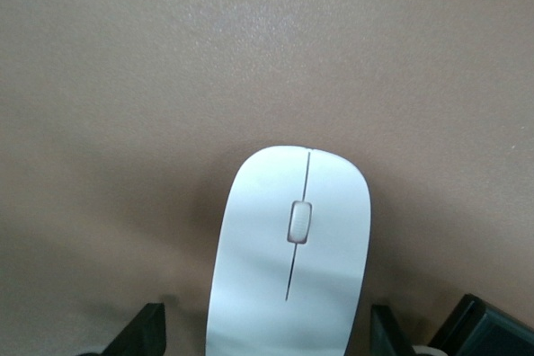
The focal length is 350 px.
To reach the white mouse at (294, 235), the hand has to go right.
